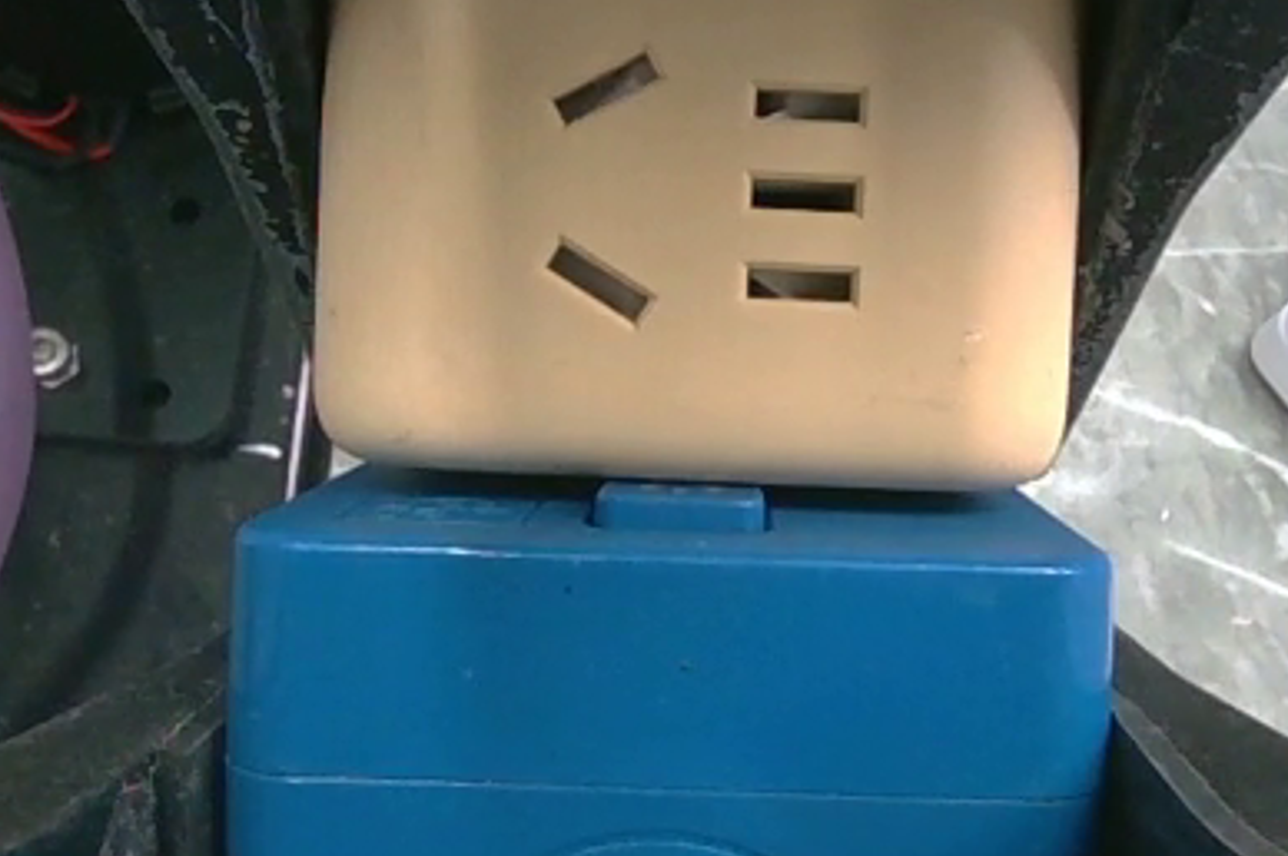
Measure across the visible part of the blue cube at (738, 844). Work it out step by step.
Actual span ≈ 5.6 cm
Opposite edges: (230, 844), (1087, 844)
Span in the image = 1087 − 230 = 857 px
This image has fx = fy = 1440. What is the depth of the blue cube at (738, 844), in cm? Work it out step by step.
Depth = focal length × actual span / span in the image = 1440 × 5.6 / 857 = 9.4 cm
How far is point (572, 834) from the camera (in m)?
0.09
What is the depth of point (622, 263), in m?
0.10
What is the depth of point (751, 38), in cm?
10.1
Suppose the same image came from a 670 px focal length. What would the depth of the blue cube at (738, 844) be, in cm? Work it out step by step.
Depth = focal length × actual span / span in the image = 670 × 5.6 / 857 = 4.4 cm
